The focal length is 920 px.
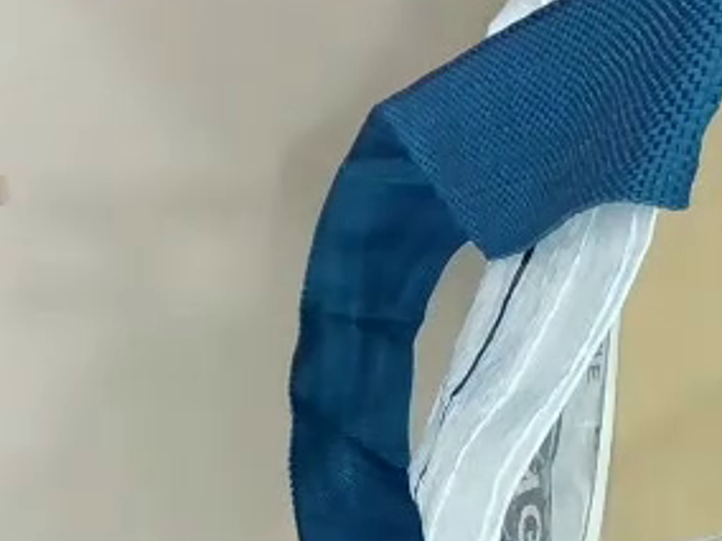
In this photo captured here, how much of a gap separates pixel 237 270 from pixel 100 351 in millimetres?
66

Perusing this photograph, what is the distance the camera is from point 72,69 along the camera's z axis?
36.1 cm

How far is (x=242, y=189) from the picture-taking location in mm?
367

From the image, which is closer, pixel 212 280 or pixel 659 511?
pixel 659 511

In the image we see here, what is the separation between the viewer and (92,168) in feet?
1.19

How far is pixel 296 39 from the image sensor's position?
36.5 centimetres

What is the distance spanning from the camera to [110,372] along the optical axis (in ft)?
1.20

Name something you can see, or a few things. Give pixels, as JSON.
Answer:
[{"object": "navy handle", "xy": [428, 275]}]

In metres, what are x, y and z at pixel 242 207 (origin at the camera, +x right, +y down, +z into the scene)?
(-0.048, -0.026, 0.367)

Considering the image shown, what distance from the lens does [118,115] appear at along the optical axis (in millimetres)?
363

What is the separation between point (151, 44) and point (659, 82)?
289mm

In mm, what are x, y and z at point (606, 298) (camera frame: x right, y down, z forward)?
(33, 4, 121)

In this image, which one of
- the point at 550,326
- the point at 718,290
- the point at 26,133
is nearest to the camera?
the point at 550,326

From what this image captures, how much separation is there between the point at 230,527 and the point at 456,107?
27.4 centimetres

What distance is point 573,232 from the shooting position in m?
0.12

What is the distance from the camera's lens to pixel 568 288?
0.12 m

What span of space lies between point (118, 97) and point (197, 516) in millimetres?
174

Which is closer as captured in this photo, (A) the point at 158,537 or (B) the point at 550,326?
(B) the point at 550,326
